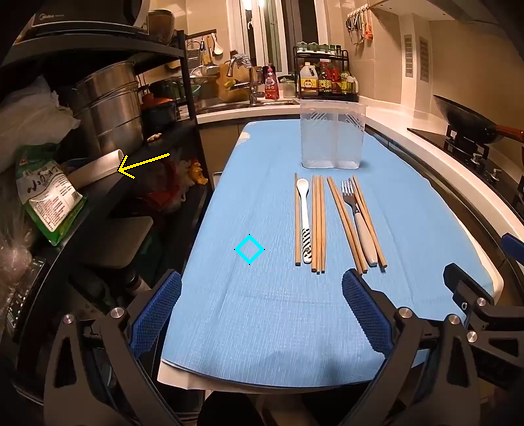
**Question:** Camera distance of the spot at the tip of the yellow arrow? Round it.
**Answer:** Approx. 43cm

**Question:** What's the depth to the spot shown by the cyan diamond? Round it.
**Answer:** Approx. 27cm

